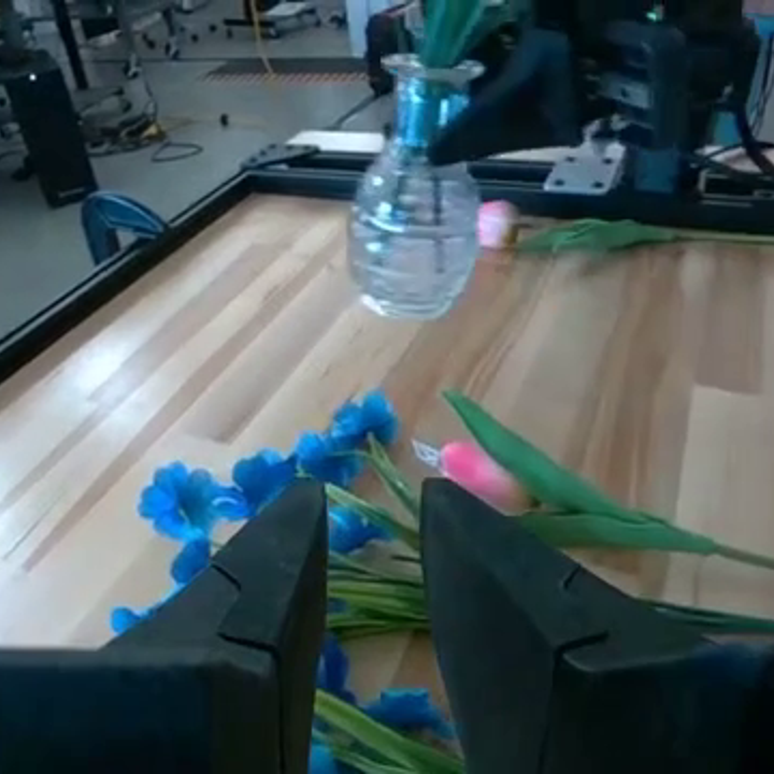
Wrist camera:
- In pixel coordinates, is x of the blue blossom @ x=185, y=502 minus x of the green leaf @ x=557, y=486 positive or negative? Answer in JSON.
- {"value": "negative"}
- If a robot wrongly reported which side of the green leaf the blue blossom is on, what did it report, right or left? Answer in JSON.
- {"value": "right"}
